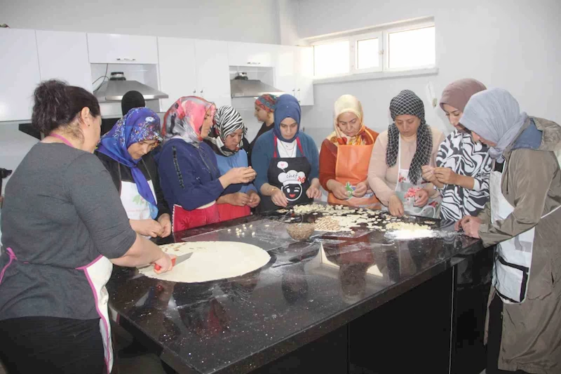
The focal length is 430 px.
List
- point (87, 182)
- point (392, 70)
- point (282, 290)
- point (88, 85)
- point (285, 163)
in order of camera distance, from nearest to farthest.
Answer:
1. point (87, 182)
2. point (282, 290)
3. point (285, 163)
4. point (88, 85)
5. point (392, 70)

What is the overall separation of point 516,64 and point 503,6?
1.61ft

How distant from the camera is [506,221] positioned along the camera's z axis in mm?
1617

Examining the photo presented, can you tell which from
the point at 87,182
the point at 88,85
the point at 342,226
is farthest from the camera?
the point at 88,85

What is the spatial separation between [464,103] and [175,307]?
5.54ft

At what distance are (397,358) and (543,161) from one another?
1.00 meters

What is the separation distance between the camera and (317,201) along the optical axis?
2662 millimetres

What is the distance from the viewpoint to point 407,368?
1.83 meters

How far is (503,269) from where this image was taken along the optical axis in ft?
5.90

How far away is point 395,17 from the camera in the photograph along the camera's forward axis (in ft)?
14.1

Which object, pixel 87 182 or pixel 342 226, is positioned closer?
pixel 87 182

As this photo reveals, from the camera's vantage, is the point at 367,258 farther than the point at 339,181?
No

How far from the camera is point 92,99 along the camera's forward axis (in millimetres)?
1224

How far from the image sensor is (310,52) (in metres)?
5.32

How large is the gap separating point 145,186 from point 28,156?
29.9 inches

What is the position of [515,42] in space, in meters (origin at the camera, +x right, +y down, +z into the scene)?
(1.93, -1.19, 3.54)

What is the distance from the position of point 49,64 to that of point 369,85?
10.1ft

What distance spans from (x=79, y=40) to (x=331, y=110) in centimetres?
278

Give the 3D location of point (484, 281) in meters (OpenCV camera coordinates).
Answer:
(0.89, 0.41, 1.88)

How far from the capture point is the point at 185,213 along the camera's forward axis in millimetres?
2252

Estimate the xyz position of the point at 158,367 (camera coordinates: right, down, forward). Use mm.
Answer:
(-364, 538, 1287)

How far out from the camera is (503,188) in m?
1.68
